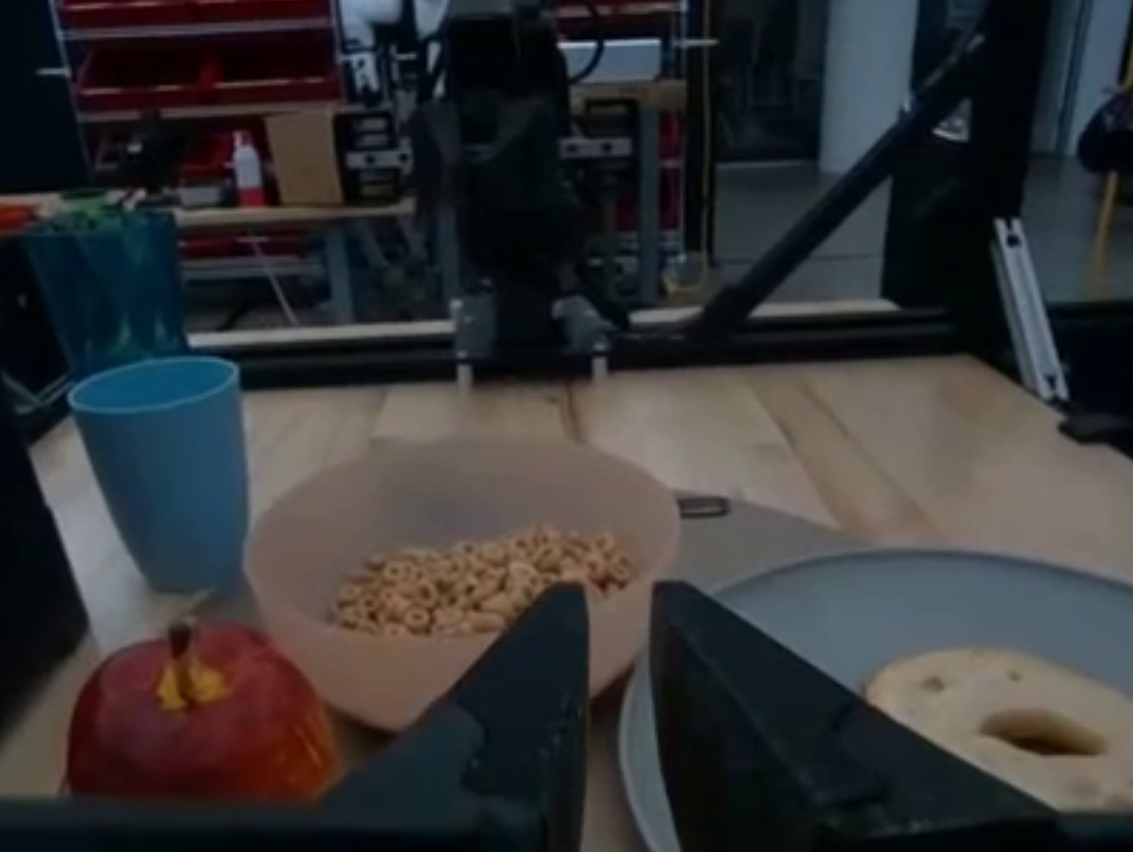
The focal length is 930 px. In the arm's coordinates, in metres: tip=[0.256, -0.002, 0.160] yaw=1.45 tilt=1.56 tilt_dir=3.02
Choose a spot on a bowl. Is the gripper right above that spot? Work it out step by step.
Bowl: at (425, 494)
Spot straight below the gripper: below the image
Gap right in the image ≈ -0.074 m
Gap up in the image ≈ 0.313 m
Image right, in the arm's axes = (cos(yaw), sin(yaw)) = (cos(1.45), sin(1.45)) = (0.121, 0.993)
Image up, in the arm's axes = (-sin(yaw), cos(yaw)) = (-0.993, 0.121)
Move = gap right × image right + gap up × image up = -0.074 × (0.121, 0.993) + 0.313 × (-0.993, 0.121) = (-0.320, -0.036) m
Goal = tip + move = (0.256, -0.002) + (-0.320, -0.036) = (-0.064, -0.038) m
Length of the move = √((-0.320)² + (-0.036)²) = 0.322 m
Lined up (within 0.02 m)? 0.322 ≥ 0.02, so no
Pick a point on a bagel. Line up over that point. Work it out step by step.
Bagel: at (1014, 713)
Spot straight below the gripper: below the image
Gap right in the image ≈ 0.147 m
Gap up in the image ≈ 0.175 m
Image right, in the arm's axes = (cos(yaw), sin(yaw)) = (cos(1.45), sin(1.45)) = (0.121, 0.993)
Image up, in the arm's axes = (-sin(yaw), cos(yaw)) = (-0.993, 0.121)
Move = gap right × image right + gap up × image up = 0.147 × (0.121, 0.993) + 0.175 × (-0.993, 0.121) = (-0.156, 0.167) m
Goal = tip + move = (0.256, -0.002) + (-0.156, 0.167) = (0.100, 0.165) m
Length of the move = √((-0.156)² + 0.167²) = 0.229 m
Lined up before the move (within 0.02 m)? 0.229 ≥ 0.02, so no
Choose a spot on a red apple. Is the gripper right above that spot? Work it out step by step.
Red apple: at (197, 722)
Spot straight below the gripper: below the image
Gap right in the image ≈ -0.108 m
Gap up in the image ≈ 0.111 m
Image right, in the arm's axes = (cos(yaw), sin(yaw)) = (cos(1.45), sin(1.45)) = (0.121, 0.993)
Image up, in the arm's axes = (-sin(yaw), cos(yaw)) = (-0.993, 0.121)
Move = gap right × image right + gap up × image up = -0.108 × (0.121, 0.993) + 0.111 × (-0.993, 0.121) = (-0.123, -0.094) m
Goal = tip + move = (0.256, -0.002) + (-0.123, -0.094) = (0.133, -0.096) m
Length of the move = √((-0.123)² + (-0.094)²) = 0.155 m
Lined up (within 0.02 m)? 0.155 ≥ 0.02, so no
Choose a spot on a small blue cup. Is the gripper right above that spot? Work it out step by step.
Small blue cup: at (160, 423)
Spot straight below the gripper: below the image
Gap right in the image ≈ -0.190 m
Gap up in the image ≈ 0.301 m
Image right, in the arm's axes = (cos(yaw), sin(yaw)) = (cos(1.45), sin(1.45)) = (0.121, 0.993)
Image up, in the arm's axes = (-sin(yaw), cos(yaw)) = (-0.993, 0.121)
Move = gap right × image right + gap up × image up = -0.190 × (0.121, 0.993) + 0.301 × (-0.993, 0.121) = (-0.322, -0.152) m
Goal = tip + move = (0.256, -0.002) + (-0.322, -0.152) = (-0.066, -0.154) m
Length of the move = √((-0.322)² + (-0.152)²) = 0.356 m
Lined up (within 0.02 m)? 0.356 ≥ 0.02, so no
